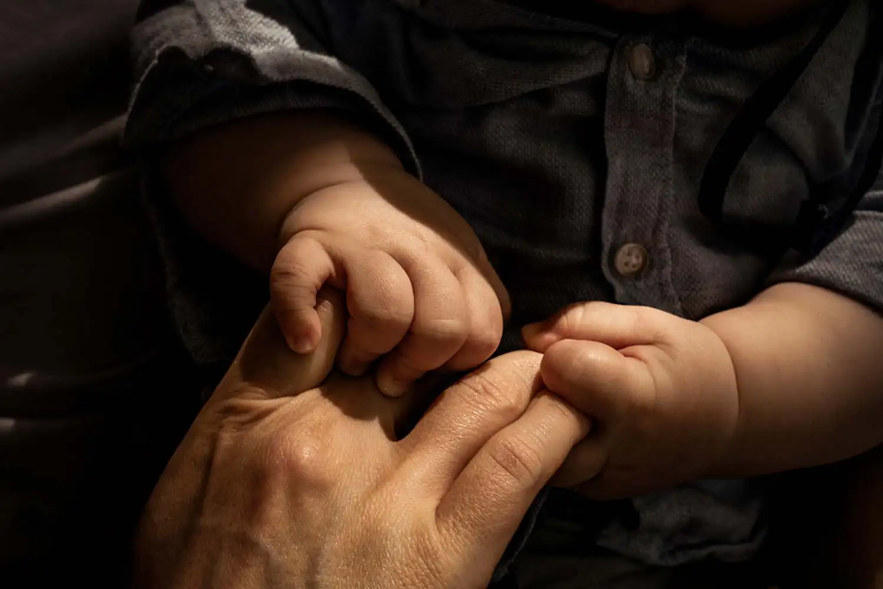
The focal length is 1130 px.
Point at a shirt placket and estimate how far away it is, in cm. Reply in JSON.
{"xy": [641, 171], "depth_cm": 31.0}
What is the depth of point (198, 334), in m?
0.31
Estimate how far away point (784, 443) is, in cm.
30.1
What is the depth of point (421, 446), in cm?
26.3
